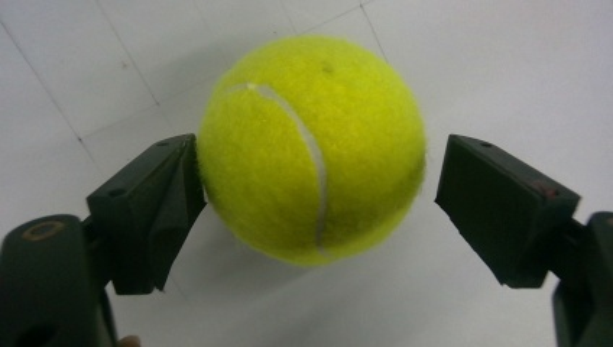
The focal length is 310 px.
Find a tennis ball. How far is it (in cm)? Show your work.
Location: (311, 139)
Edge pixels: (205, 184), (417, 113)
Span in pixels = √((417 - 205)² + (184 - 113)²) = 224 px
Physical span ≈ 5.1 cm
Distance = focal length · physical span / span in pixels = 310 · 5.1 / 224 = 7.1 cm
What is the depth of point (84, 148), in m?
0.11
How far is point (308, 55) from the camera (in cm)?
7.3
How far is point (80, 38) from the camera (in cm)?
10.9
